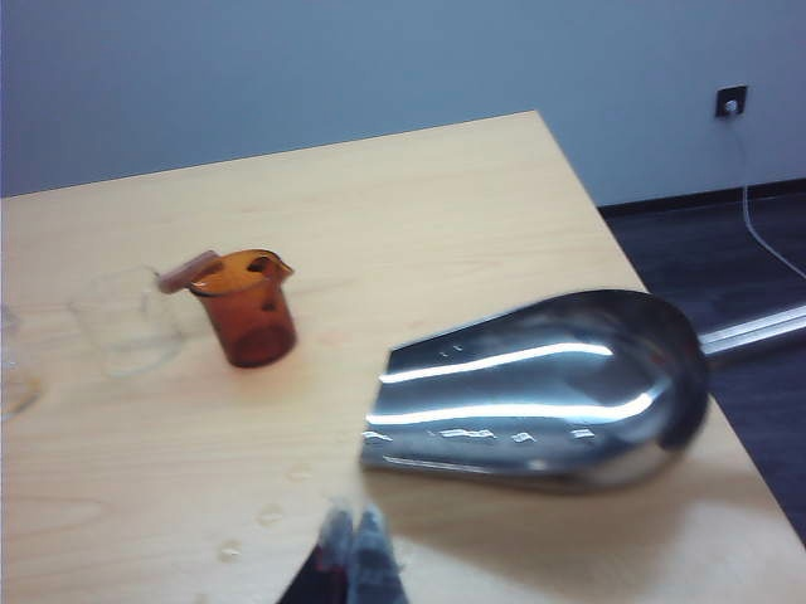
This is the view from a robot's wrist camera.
How far is the shiny scoop from where the picture was taken, in mm? 292 mm
Along its longest axis, how long is the shiny scoop, in mm? 163 mm
